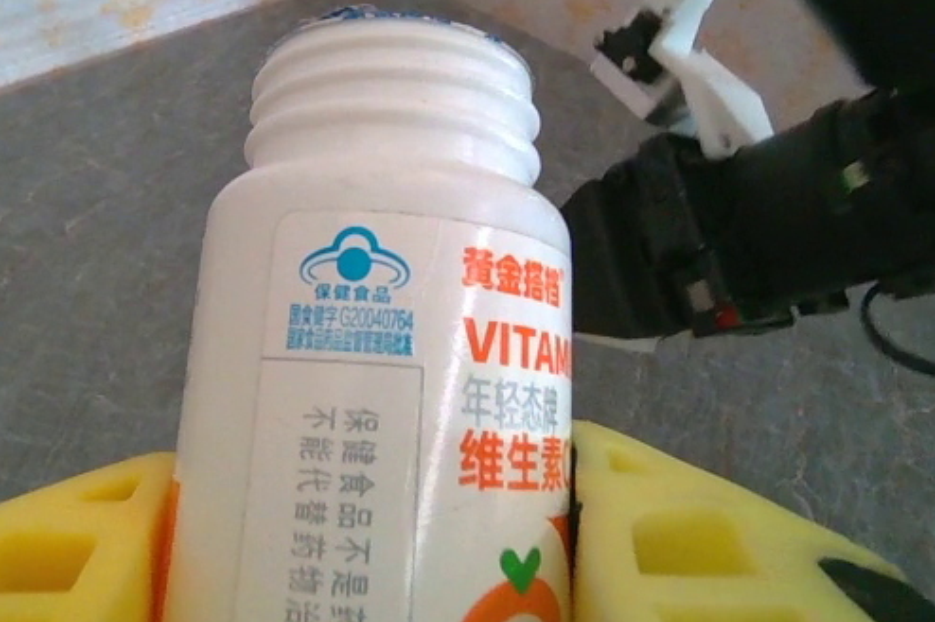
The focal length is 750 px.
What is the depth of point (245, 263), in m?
0.071
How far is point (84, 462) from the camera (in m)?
0.330
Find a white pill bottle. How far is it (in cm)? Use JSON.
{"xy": [373, 488], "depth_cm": 6.2}
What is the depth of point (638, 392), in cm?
40.0
